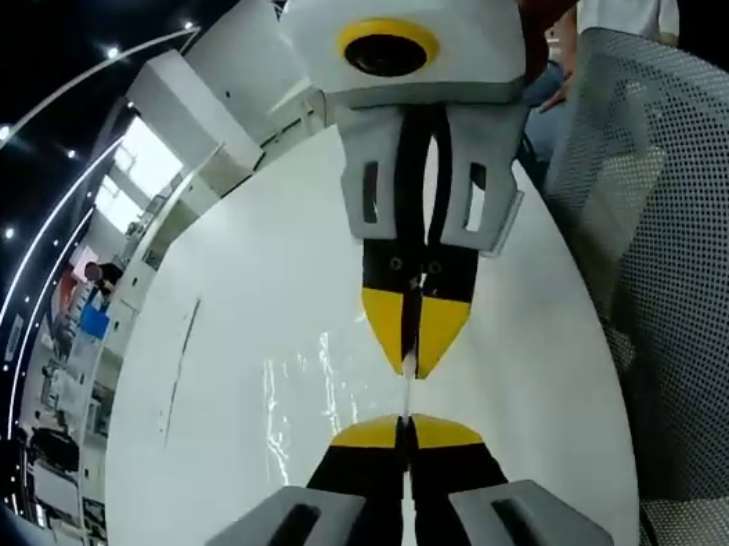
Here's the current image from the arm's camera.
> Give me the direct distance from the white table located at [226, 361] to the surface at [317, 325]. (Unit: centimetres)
16.5
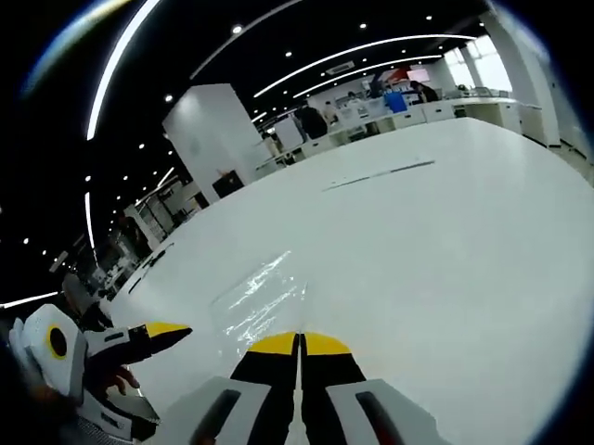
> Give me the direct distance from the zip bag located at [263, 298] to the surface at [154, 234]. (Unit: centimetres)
622.8
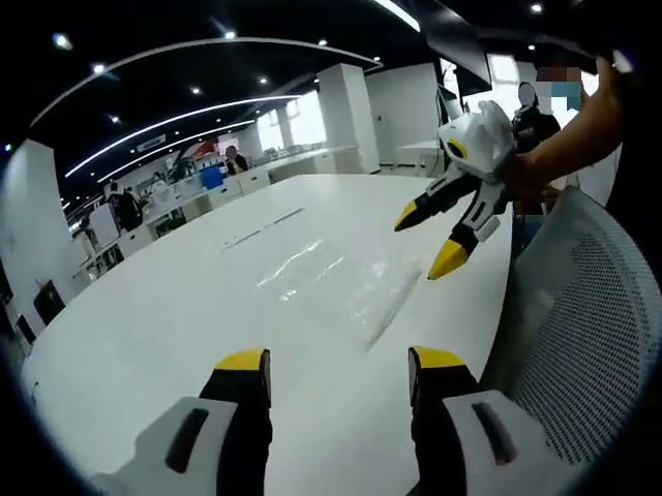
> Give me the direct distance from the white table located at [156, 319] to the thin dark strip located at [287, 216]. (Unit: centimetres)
46.2
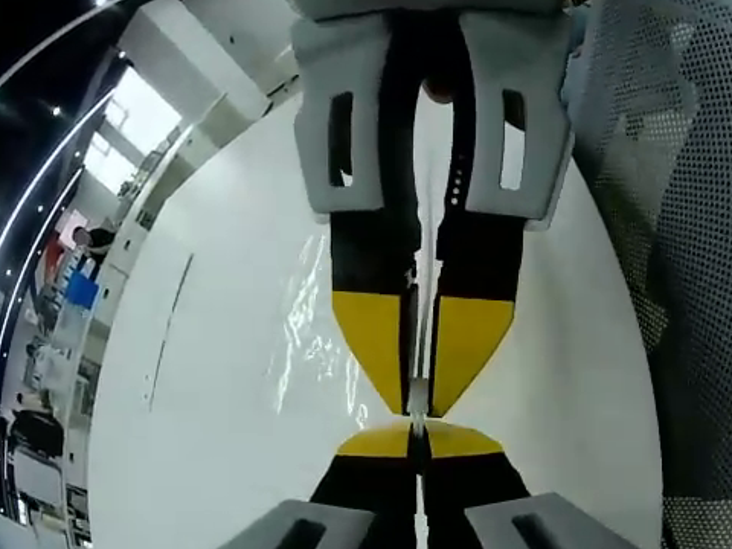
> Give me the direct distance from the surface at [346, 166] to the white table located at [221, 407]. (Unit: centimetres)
29.3
